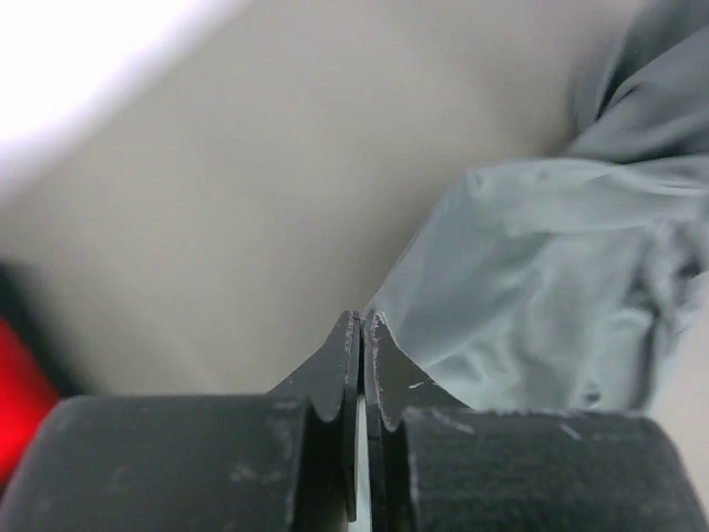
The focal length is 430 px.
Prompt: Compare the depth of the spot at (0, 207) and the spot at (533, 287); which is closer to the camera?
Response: spot at (533, 287)

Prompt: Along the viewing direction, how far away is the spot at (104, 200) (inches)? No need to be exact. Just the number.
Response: 16

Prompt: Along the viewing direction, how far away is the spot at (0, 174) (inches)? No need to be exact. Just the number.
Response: 16

